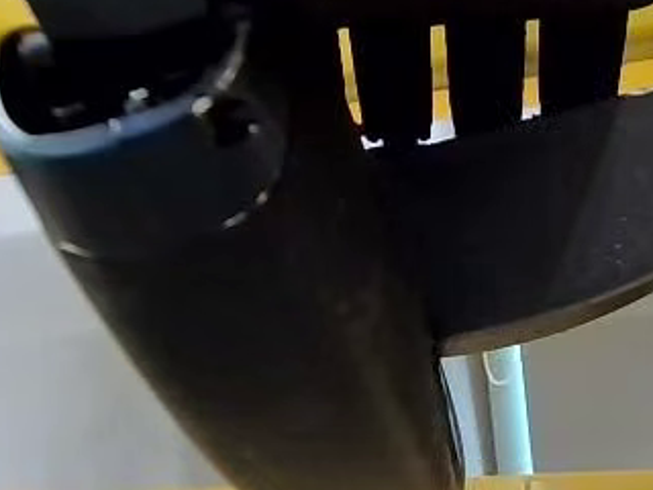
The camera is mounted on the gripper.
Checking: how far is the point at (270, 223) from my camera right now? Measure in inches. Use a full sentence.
From the lens, the point at (270, 223) is about 2.6 in away.
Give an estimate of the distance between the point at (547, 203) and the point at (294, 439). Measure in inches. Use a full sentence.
The direct distance between the point at (547, 203) and the point at (294, 439) works out to 1.8 in.
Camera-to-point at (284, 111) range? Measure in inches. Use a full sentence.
The point at (284, 111) sits 2.5 in from the camera.
